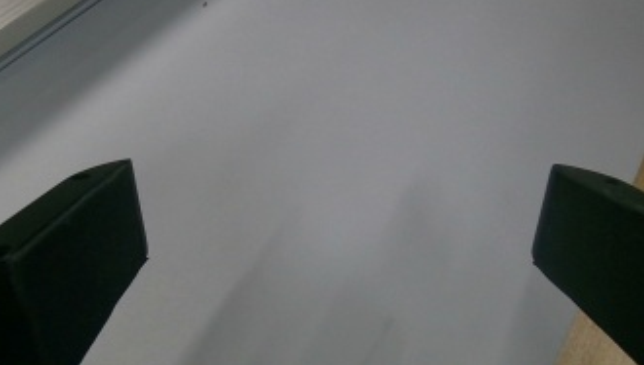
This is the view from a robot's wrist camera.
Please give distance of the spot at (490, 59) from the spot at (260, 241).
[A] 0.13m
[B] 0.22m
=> [A] 0.13m
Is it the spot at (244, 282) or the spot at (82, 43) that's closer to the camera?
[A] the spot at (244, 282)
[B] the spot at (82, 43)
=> [A] the spot at (244, 282)
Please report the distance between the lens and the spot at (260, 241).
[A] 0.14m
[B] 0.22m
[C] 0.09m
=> [A] 0.14m
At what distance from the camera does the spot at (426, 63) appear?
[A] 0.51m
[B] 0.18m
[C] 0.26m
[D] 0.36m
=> [B] 0.18m
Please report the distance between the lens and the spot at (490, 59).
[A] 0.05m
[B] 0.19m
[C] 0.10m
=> [B] 0.19m
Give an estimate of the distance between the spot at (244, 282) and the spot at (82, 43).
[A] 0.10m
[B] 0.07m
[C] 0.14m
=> [C] 0.14m
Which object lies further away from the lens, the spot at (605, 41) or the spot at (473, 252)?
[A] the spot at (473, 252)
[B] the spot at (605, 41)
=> [B] the spot at (605, 41)
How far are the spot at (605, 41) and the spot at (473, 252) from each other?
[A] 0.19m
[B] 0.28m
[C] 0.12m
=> [C] 0.12m
